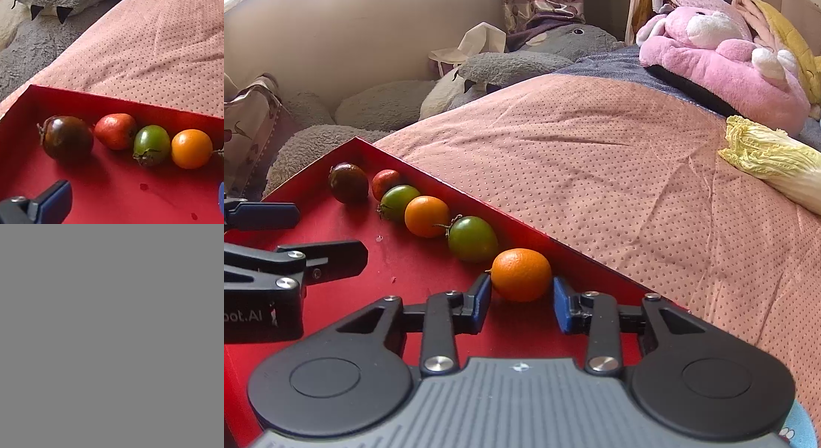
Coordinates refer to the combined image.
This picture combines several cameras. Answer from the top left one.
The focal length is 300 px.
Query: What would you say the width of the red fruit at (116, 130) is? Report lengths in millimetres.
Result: 32
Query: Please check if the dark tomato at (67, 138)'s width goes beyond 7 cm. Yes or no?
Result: No
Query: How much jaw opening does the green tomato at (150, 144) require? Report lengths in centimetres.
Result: 2.8
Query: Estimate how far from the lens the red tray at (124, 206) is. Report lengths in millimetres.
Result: 203
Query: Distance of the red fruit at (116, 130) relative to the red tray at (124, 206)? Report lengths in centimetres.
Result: 5.8
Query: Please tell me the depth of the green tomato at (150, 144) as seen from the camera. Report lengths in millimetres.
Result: 217
